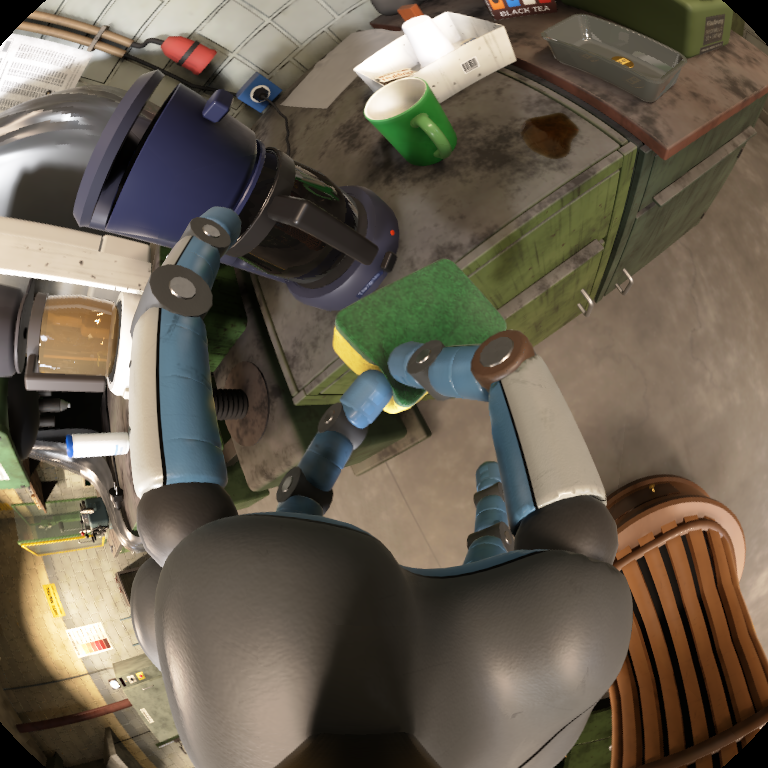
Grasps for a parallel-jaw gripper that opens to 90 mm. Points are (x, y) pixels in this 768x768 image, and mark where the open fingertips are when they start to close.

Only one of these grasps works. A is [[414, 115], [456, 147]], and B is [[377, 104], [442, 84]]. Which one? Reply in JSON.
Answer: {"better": "A", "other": "slips"}

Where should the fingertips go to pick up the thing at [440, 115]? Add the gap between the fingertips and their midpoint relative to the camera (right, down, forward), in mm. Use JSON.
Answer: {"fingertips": [[374, 133], [445, 106]], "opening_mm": 90, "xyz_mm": [28, -297, 256]}

